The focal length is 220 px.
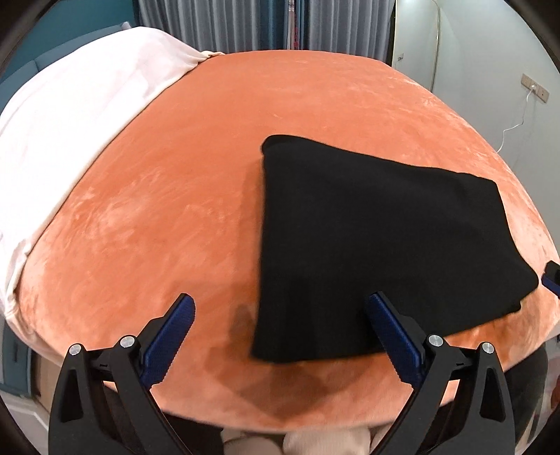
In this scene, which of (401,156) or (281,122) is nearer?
(401,156)

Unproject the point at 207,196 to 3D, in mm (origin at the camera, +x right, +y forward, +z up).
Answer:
(-91, 255, 45)

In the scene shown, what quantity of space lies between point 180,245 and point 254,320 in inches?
4.42

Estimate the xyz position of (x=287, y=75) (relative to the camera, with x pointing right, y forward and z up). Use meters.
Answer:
(0.023, 0.604, 0.543)

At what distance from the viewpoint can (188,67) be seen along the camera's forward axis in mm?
810

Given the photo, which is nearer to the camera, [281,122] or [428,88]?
[281,122]

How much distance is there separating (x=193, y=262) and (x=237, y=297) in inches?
2.34

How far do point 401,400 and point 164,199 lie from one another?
341 mm

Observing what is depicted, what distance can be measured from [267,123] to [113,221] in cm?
31.1

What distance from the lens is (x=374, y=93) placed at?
51.0 centimetres

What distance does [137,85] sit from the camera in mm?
503

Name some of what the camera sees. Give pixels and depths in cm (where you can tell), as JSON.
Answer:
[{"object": "white sheet", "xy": [70, 133]}, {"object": "black pants", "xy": [378, 241]}, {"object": "white wall", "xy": [490, 70]}, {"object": "orange bed cover", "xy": [209, 174], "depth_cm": 28.2}]

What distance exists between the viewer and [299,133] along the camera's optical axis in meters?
0.34

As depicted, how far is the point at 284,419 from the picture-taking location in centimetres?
11.9

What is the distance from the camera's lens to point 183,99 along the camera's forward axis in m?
0.52

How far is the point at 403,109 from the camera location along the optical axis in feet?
1.47

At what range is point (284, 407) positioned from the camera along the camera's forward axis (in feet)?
0.41

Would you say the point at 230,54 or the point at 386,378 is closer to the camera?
the point at 386,378
